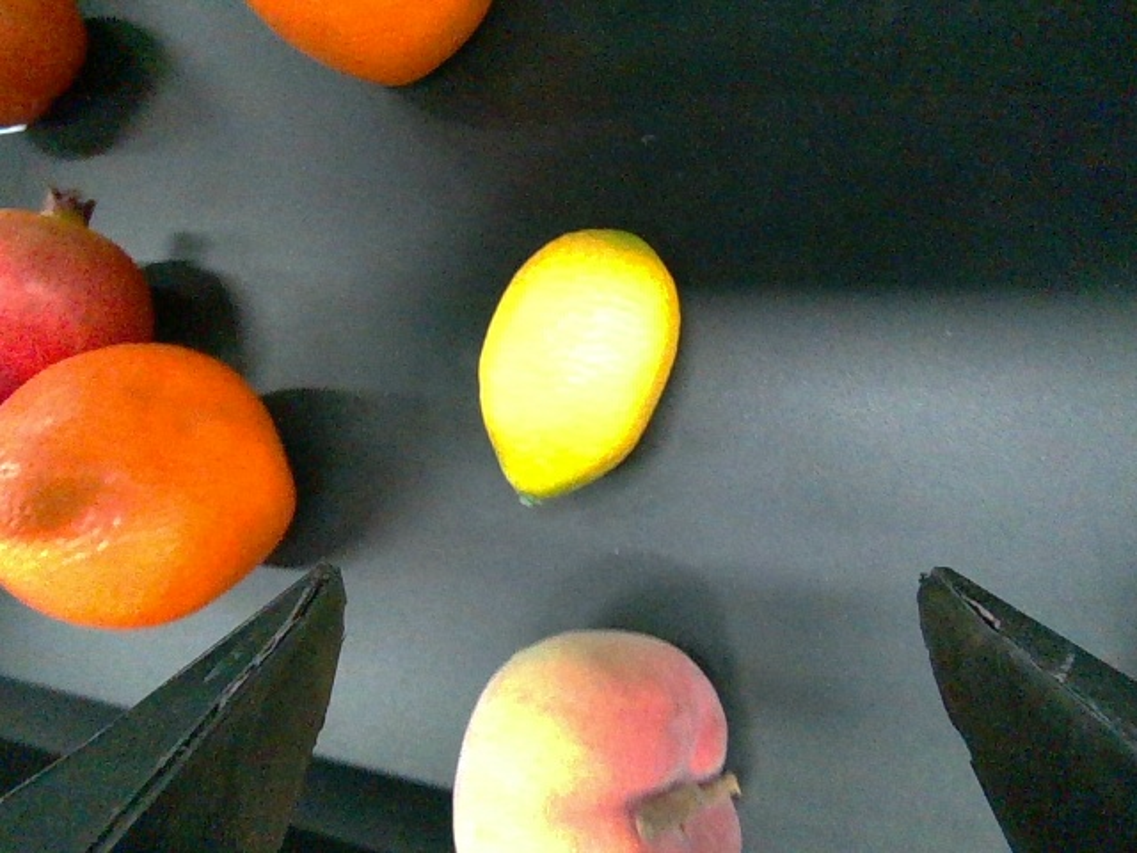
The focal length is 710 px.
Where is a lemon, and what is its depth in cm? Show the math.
Pixel: (581, 336)
Endpoints: (518, 491), (629, 233)
Size in the image = sqrt((629 - 518)^2 + (491 - 233)^2) = 281 px
Real size: about 8.3 cm
Distance = focal length * real size / size in the image = 710 * 8.3 / 281 = 21.0 cm
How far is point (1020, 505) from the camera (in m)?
0.202
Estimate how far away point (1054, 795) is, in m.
0.077
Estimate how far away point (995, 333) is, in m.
0.208
